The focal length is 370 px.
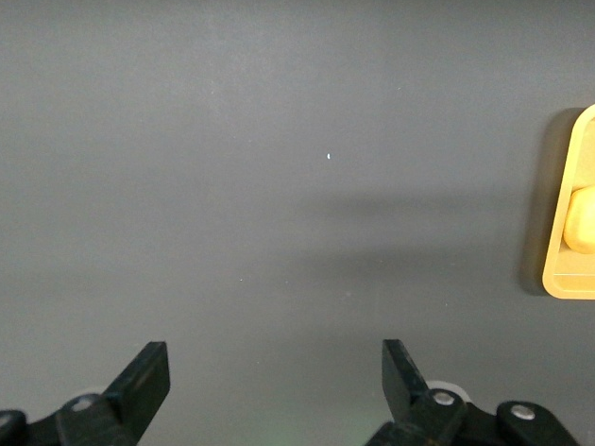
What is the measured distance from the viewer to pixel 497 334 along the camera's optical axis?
1.776ft

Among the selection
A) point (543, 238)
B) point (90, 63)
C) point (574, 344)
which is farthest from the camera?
point (574, 344)

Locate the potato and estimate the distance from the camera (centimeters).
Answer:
(582, 220), 46.0 centimeters

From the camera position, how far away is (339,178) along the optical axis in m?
0.491

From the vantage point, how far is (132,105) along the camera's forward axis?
0.476m

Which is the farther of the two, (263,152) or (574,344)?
(574,344)

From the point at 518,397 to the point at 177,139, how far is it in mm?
642

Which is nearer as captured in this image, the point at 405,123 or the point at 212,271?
the point at 405,123

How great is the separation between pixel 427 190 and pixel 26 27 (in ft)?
1.802

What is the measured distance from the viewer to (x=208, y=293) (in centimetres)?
54.0

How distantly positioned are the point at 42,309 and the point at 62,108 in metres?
0.305

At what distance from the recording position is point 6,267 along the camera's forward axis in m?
0.540

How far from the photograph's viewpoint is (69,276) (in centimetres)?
54.0

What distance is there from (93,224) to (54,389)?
0.300 metres

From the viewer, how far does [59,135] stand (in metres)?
0.488

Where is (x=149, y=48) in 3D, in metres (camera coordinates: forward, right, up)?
(0.458, -0.185, 0.218)

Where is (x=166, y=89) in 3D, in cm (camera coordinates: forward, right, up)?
(46.9, -16.8, 17.1)

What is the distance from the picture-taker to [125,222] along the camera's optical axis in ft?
1.694
